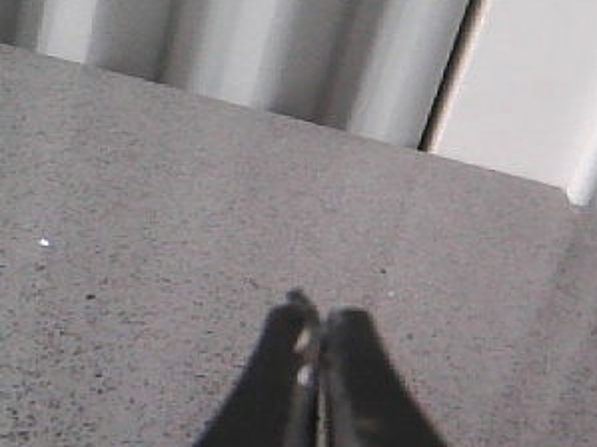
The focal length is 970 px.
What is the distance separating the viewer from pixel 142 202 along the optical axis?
58.4cm

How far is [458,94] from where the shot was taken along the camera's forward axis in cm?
74.3

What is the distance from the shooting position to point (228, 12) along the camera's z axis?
2.459ft

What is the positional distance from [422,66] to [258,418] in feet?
2.198

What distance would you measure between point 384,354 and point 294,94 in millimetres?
688

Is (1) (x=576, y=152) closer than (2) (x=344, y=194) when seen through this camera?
No

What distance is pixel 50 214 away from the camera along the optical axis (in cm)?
54.7

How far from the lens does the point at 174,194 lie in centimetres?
60.4

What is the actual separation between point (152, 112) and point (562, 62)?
308mm

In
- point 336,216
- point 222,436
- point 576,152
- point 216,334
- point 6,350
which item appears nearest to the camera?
point 222,436

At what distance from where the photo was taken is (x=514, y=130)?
0.755 metres

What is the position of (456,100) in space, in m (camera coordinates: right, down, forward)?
(0.122, -0.094, 0.746)

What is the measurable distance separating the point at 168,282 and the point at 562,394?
0.710ft

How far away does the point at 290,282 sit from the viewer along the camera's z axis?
55.2 centimetres

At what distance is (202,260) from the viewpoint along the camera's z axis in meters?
0.548

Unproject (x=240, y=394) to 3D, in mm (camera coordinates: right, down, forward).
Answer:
(-5, 16, 94)

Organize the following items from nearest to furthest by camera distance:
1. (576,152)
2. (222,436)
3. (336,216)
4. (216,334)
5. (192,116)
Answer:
1. (222,436)
2. (216,334)
3. (336,216)
4. (192,116)
5. (576,152)

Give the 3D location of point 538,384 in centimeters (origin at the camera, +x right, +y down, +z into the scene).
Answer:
(12.8, 8.5, 53.2)

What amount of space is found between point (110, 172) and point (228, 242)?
0.093 m

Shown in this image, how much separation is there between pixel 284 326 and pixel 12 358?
1.175ft

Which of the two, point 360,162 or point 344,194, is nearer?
point 344,194

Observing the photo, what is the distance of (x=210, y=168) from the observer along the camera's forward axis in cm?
64.6
